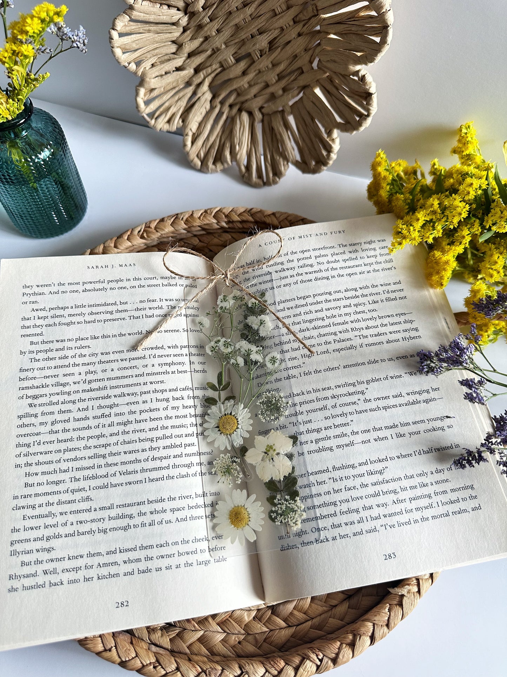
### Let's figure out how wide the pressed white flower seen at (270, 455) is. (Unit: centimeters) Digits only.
3.0

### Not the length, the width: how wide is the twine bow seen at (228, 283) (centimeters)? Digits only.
10.9

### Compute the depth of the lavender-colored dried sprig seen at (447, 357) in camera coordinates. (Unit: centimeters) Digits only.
40.7

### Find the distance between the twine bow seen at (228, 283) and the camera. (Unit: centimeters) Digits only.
43.7

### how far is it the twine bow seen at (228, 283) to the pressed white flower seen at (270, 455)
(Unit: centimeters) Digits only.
11.8

